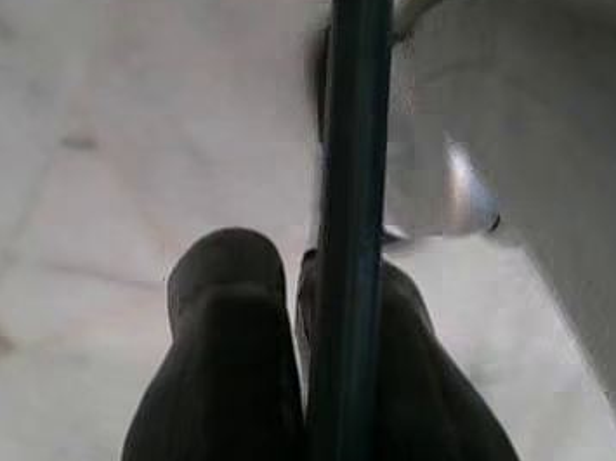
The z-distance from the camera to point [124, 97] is 62 centimeters.
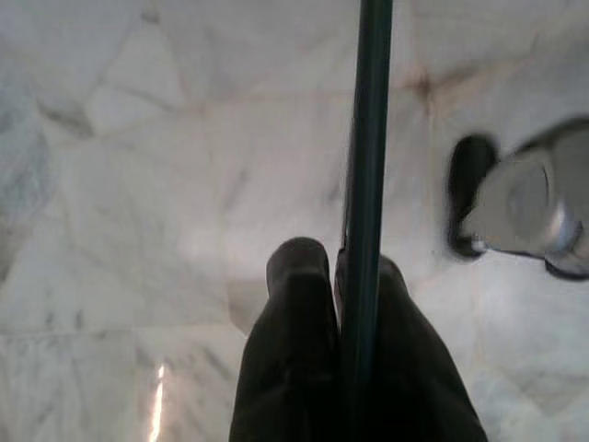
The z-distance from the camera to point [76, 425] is 86 centimeters.
